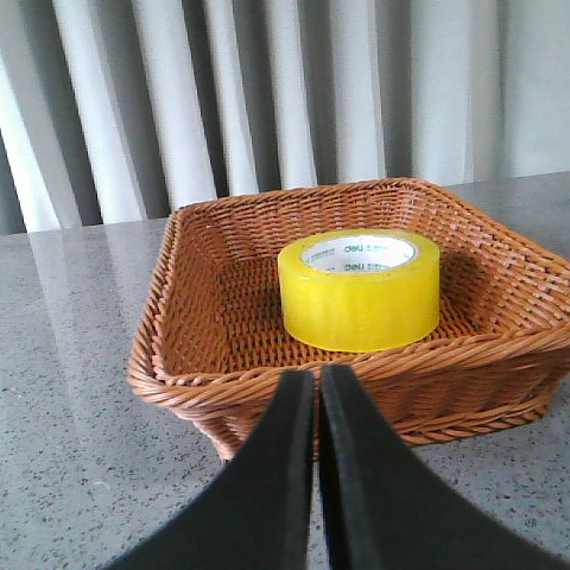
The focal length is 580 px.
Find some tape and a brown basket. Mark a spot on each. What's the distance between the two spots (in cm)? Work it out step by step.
Tape: pixel (359, 290), depth ≈ 34.8 cm
Brown basket: pixel (523, 314), depth ≈ 34.9 cm
Offset across the image ≈ 9.9 cm
Depth offset = 34.9 - 34.8 = 0.1 cm
Distance = sqrt(offset across the image^2 + depth offset^2) = sqrt(9.9^2 + 0.1^2) = 9.9 cm
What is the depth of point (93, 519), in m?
0.266
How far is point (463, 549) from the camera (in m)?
0.061
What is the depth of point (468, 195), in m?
0.736
